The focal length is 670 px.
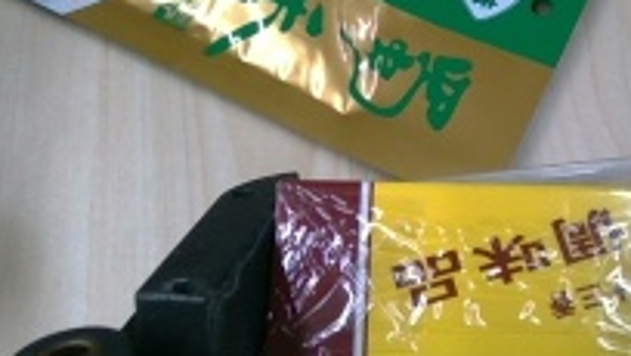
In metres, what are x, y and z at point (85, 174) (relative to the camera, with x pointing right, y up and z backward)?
(-0.072, 0.001, -0.230)

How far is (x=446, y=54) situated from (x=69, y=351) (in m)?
0.182

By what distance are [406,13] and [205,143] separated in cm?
8.2

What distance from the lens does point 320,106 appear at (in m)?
0.228

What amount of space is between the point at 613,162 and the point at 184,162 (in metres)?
0.144

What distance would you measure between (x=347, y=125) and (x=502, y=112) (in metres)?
0.052

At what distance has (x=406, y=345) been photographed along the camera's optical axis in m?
0.074

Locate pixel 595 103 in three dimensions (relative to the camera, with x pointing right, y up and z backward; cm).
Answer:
(10.0, 2.7, -22.8)

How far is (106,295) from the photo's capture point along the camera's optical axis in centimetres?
21.5

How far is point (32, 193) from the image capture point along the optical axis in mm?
229

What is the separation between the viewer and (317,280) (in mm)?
80

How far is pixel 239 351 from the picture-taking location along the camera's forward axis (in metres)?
0.075

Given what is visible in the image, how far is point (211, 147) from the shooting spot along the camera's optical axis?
0.230 metres

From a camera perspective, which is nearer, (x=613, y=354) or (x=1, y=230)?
(x=613, y=354)

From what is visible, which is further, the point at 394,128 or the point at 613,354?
the point at 394,128

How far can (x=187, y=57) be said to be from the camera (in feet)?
0.778

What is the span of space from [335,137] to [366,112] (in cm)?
1.3

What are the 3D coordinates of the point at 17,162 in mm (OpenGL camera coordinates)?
(-93, 5, -233)

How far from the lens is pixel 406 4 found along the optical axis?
237 mm
